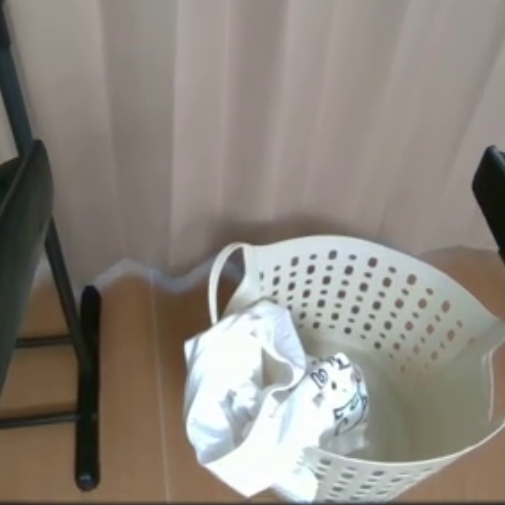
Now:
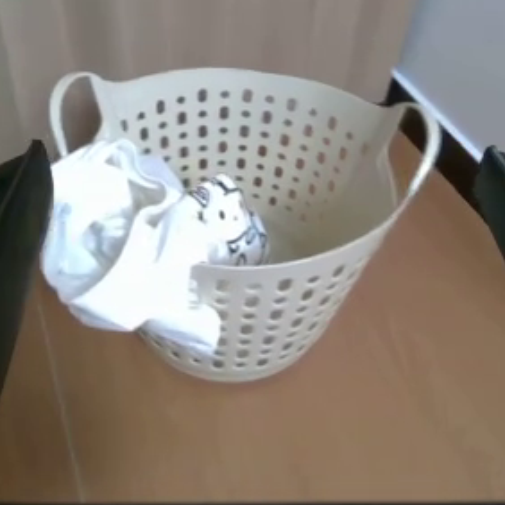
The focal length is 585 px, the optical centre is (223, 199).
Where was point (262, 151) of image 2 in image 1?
[376, 305]
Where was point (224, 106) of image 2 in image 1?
[350, 265]
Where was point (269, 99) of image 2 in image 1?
[391, 269]
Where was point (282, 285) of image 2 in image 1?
[375, 473]
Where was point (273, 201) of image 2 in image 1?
[377, 345]
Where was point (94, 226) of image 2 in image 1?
[229, 394]
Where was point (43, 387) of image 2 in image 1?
[155, 474]
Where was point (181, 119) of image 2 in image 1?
[310, 270]
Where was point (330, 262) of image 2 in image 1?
[419, 466]
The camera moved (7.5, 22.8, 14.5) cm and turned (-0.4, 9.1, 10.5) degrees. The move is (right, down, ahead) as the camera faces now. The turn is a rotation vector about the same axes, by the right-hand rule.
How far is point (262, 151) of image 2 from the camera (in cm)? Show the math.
Match in image 1: (376, 305)
Lens distortion: small
Corrected for the turn = (376, 305) rotated by (0.4, -9.1, -10.5) degrees = (296, 277)
Disparity in y = 277 - 151 = 126 px
Pixels from centre = 277 - 199 = 78 px
Depth = (focal length × move down - pixels from centre × move ahead) / disparity = (585 × 22.8 - 78 × 14.5) / 126 = (13338 - 1131) / 126 = 12207 / 126 = 96.9 cm
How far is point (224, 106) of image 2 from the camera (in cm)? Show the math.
Match in image 1: (350, 265)
Lens distortion: small
Corrected for the turn = (350, 265) rotated by (0.4, -9.1, -10.5) degrees = (265, 244)
Disparity in y = 244 - 106 = 138 px
Pixels from centre = 244 - 199 = 45 px
Depth = (focal length × move down - pixels from centre × move ahead) / disparity = (585 × 22.8 - 45 × 14.5) / 138 = (13338 - 652.5) / 138 = 12685.5 / 138 = 91.9 cm
